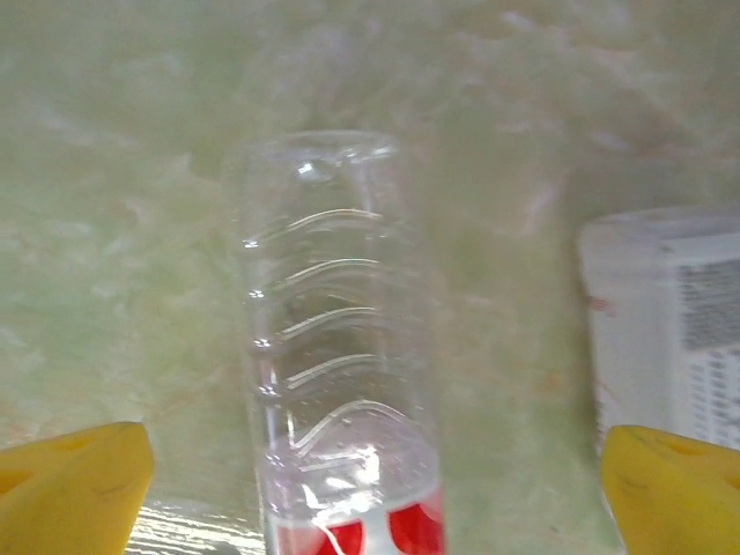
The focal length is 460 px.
lateral move to align with the bottle at (332, 265) (inches; use signs: + is left): +0.7
camera-to-bottle at (332, 265) distance (inches): 7.3
